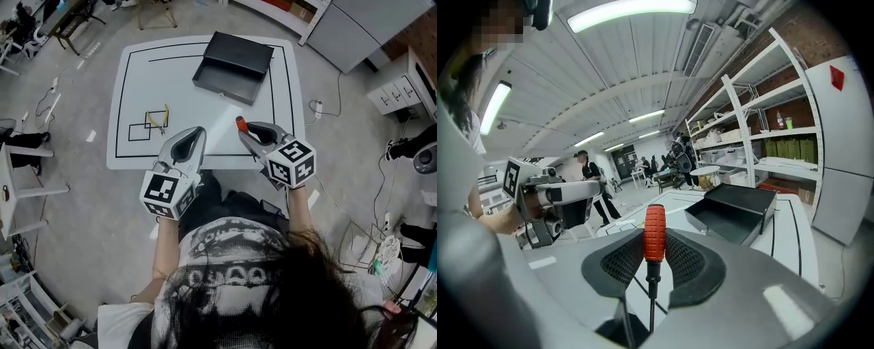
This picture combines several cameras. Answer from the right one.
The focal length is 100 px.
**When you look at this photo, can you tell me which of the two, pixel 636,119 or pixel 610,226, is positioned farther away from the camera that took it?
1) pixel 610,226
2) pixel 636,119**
2) pixel 636,119

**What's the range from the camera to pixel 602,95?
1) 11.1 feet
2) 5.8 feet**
2) 5.8 feet

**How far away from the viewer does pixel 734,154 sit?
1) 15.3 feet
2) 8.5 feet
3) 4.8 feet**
3) 4.8 feet

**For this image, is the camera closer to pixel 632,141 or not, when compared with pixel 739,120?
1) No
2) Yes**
1) No

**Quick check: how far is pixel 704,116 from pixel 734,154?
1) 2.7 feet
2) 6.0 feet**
2) 6.0 feet

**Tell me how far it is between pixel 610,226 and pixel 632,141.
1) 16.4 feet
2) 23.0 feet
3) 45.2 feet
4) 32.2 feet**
1) 16.4 feet

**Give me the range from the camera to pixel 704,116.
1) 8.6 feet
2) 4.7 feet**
1) 8.6 feet

